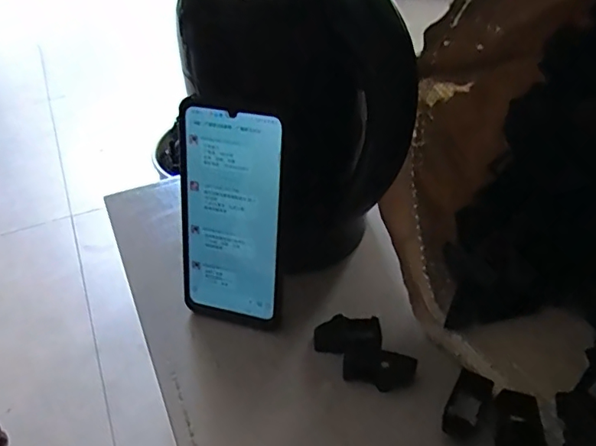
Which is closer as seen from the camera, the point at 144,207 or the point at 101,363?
the point at 144,207

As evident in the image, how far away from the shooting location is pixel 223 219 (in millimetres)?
384

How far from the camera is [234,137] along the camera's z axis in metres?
0.356

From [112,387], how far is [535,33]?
1.010 m

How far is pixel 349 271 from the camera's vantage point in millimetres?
462

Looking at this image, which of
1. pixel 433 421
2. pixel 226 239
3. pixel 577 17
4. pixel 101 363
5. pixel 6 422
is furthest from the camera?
pixel 101 363

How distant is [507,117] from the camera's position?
473 mm

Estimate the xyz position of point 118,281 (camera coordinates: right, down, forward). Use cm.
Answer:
(-40.4, 13.1, 119.4)

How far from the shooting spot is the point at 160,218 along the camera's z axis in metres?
0.527

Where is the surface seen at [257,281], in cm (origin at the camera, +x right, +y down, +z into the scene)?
(-3.0, 4.3, 39.4)

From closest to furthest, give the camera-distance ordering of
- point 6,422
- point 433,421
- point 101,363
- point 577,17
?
1. point 433,421
2. point 577,17
3. point 6,422
4. point 101,363

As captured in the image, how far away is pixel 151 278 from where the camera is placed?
45.9cm

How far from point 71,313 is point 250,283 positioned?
0.920 metres

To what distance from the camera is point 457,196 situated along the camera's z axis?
1.529 feet

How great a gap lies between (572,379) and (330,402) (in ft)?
0.543

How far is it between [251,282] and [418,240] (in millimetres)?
134

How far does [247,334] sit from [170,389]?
0.070 metres

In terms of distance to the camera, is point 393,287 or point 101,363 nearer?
point 393,287

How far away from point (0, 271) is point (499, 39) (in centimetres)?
126.3

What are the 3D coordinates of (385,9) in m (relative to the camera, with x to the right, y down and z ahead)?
(0.049, -0.118, 0.294)

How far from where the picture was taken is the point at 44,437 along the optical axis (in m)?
0.998

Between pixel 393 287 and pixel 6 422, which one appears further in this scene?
pixel 6 422

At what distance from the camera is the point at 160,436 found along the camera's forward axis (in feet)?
3.063
